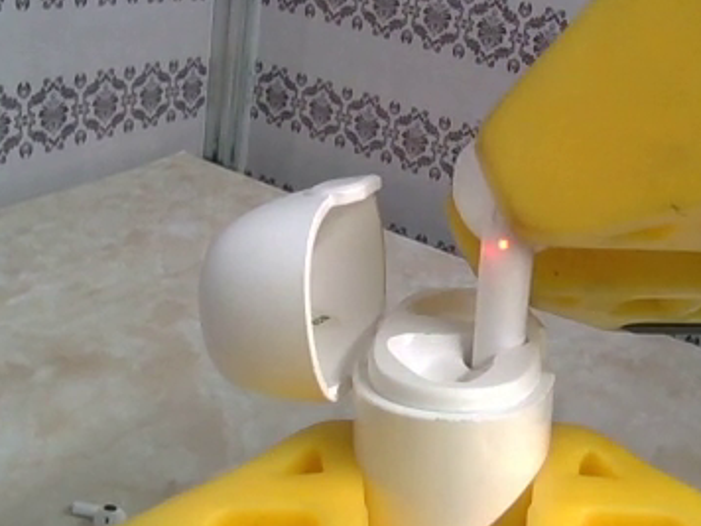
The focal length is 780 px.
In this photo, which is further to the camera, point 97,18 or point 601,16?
point 97,18

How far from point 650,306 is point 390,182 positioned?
0.745 metres

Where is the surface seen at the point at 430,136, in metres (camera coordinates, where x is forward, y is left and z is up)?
(0.801, -0.084, 0.132)

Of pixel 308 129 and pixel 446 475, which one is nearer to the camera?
pixel 446 475

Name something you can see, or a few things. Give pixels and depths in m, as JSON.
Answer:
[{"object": "white charging case", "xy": [446, 503], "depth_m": 0.082}]

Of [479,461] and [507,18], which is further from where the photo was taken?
[507,18]

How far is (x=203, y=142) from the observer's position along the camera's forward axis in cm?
92.6

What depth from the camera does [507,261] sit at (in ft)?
0.280

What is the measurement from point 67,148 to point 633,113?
75.9 cm

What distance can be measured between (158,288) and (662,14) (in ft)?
1.914

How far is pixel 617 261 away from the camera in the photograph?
0.311 feet

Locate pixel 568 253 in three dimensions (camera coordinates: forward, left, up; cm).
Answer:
(9.5, -2.7, 0.1)

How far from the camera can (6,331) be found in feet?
1.811

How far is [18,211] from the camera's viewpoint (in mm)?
708

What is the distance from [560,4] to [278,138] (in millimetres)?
367

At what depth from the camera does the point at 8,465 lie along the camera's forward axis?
17.51 inches

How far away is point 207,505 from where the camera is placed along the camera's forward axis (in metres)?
0.081

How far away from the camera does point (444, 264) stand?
0.723m
